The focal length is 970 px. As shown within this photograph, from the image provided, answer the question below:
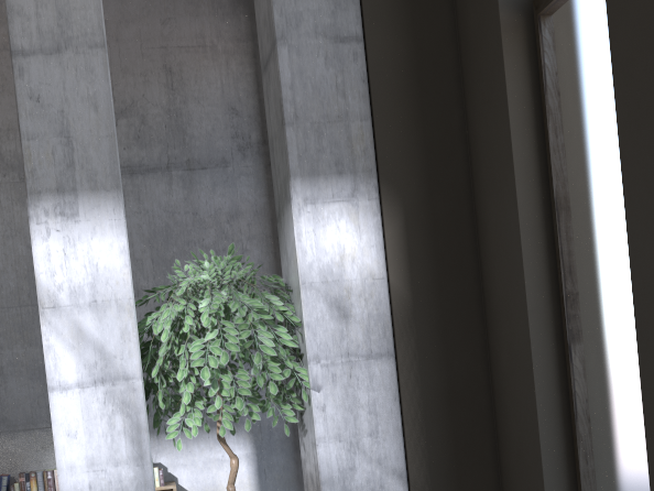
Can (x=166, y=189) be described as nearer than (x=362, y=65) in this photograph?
No

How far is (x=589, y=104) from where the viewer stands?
386cm

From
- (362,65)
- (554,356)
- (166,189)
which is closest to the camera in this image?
(554,356)

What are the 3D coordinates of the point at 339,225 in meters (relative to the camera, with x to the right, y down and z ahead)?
(0.06, -0.09, 4.45)

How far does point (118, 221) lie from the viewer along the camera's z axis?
168 inches

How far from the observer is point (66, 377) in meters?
4.13

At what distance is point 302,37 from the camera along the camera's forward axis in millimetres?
4536

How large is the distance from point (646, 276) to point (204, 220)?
509cm

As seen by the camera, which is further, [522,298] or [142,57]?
[142,57]

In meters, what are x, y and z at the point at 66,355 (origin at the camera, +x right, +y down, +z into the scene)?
(-1.13, 0.47, 4.14)

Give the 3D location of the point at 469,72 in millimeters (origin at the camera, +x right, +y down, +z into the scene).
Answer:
(644, -769, 4547)

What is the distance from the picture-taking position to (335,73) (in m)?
4.54

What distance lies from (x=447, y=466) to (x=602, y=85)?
1.79 metres

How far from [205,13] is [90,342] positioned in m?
4.43

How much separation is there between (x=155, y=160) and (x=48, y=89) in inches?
137

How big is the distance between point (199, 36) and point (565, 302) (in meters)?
4.82

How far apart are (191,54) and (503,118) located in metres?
4.28

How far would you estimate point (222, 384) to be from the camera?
419cm

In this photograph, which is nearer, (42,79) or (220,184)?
(42,79)

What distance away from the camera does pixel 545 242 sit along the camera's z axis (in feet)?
13.4

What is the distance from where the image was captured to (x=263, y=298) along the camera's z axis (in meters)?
4.58

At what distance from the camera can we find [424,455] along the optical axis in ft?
14.3

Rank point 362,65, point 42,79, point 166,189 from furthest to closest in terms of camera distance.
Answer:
point 166,189 → point 362,65 → point 42,79
